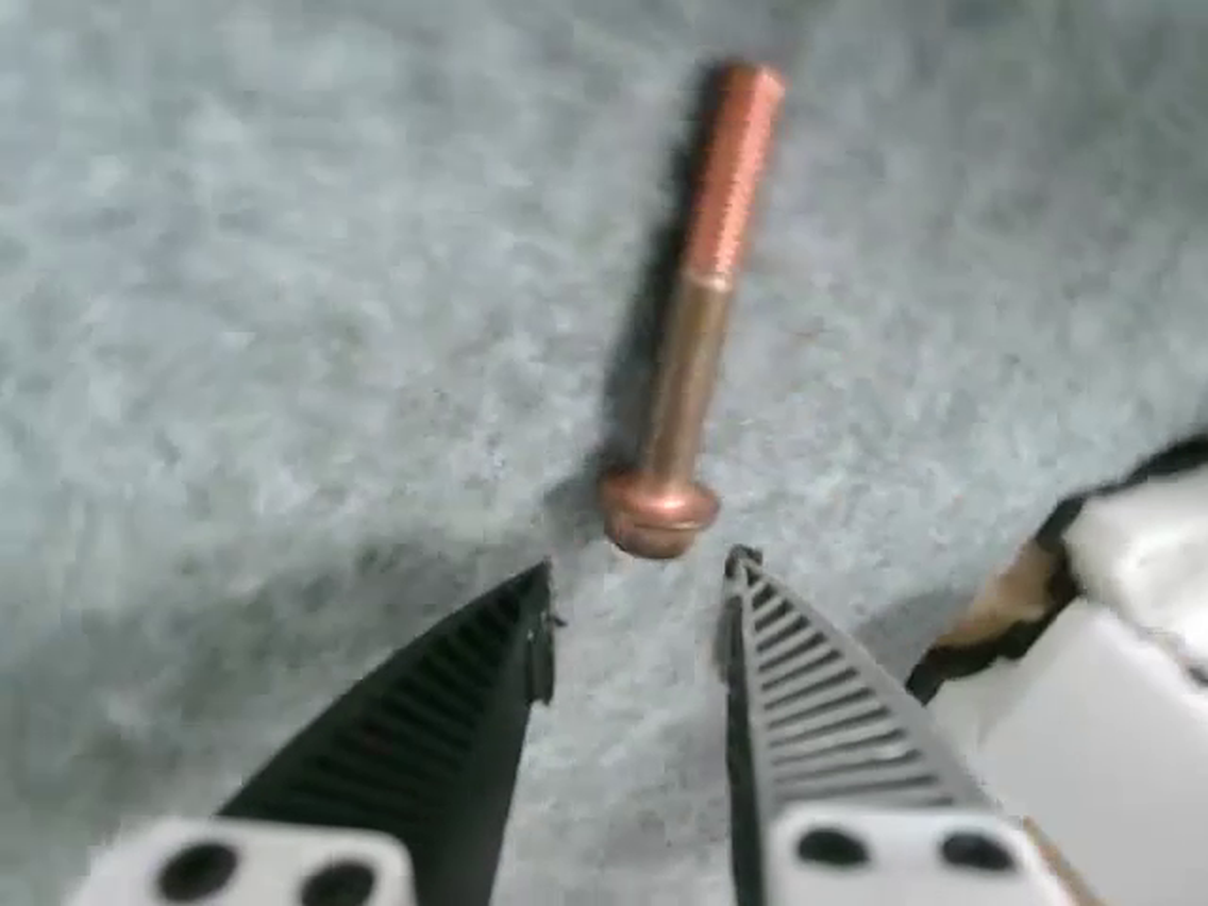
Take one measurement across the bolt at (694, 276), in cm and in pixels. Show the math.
Physical span ≈ 7.4 cm
Edges: (649, 558), (729, 64)
Span in pixels = √((729 - 649)² + (558 - 64)²) = 500 px
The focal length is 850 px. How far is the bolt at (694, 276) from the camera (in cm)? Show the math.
Depth = focal length · physical span / span in pixels = 850 · 7.4 / 500 = 12.6 cm
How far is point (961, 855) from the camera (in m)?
0.07
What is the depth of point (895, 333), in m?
0.15
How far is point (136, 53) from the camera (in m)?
0.10
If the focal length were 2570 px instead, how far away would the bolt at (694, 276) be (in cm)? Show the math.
Depth = focal length · physical span / span in pixels = 2570 · 7.4 / 500 = 38.0 cm
